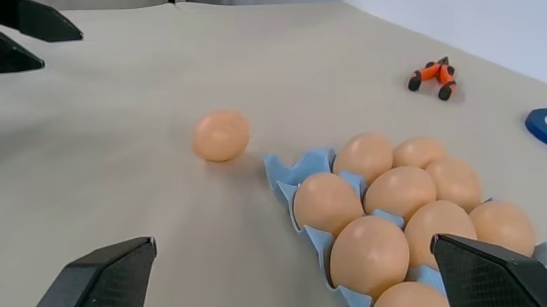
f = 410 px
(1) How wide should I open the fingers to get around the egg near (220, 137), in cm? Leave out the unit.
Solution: 4.4
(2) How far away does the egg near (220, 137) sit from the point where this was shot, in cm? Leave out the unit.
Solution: 31.5
